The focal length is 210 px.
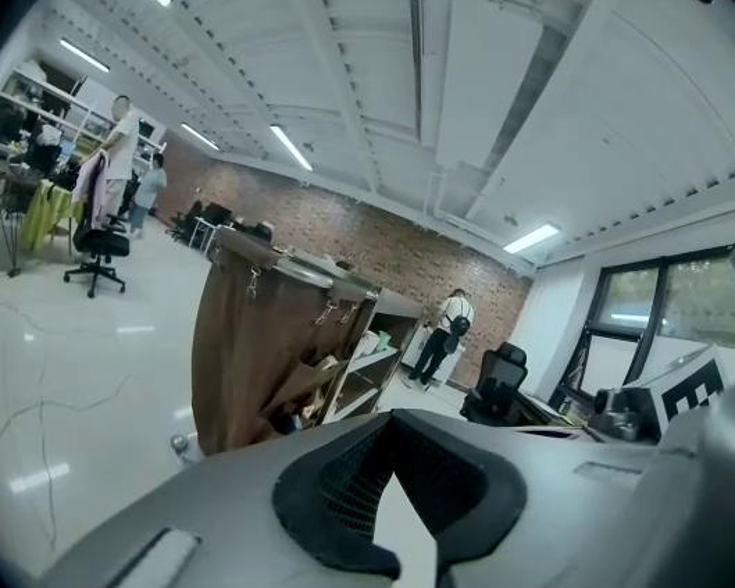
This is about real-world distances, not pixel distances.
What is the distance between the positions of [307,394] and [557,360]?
9.672ft

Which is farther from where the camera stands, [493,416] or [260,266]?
[493,416]

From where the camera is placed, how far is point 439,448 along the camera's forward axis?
0.06 m

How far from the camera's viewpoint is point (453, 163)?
1.82 m

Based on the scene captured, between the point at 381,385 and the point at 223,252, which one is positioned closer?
the point at 223,252

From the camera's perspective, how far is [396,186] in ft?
11.25

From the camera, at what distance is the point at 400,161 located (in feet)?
8.98

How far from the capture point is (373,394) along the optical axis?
47.79 inches

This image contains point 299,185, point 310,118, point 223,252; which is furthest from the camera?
point 299,185

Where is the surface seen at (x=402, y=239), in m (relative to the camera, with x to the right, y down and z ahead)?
(0.600, -0.951, 3.563)

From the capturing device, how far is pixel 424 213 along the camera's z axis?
3.47 meters

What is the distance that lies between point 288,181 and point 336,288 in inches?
181.29

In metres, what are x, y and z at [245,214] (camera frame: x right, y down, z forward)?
(-2.659, -1.716, 4.090)

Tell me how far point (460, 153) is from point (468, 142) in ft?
0.60

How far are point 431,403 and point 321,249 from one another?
3.05 metres

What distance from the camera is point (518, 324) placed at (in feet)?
10.26

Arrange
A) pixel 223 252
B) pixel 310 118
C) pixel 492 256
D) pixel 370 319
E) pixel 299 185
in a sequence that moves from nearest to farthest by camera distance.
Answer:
pixel 223 252 < pixel 370 319 < pixel 310 118 < pixel 492 256 < pixel 299 185

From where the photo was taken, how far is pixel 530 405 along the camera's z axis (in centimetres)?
143.5

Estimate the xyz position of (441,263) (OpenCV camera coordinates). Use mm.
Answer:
(1255, -529, 3436)

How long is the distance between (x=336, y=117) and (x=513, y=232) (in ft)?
10.14

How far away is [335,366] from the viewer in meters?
0.52

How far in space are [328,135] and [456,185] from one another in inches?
82.15

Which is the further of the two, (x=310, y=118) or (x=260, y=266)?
(x=310, y=118)
